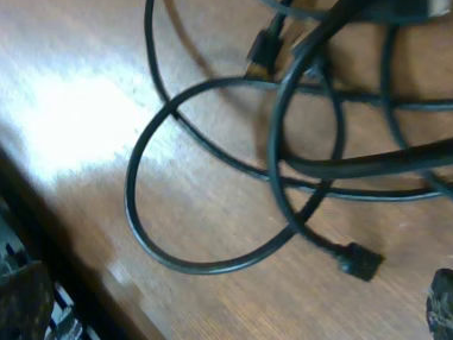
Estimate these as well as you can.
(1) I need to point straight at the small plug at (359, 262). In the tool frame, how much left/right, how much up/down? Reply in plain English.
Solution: It's 5.5 cm to the right and 5.6 cm down in the gripper's frame.
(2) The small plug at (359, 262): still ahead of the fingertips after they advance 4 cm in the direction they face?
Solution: yes
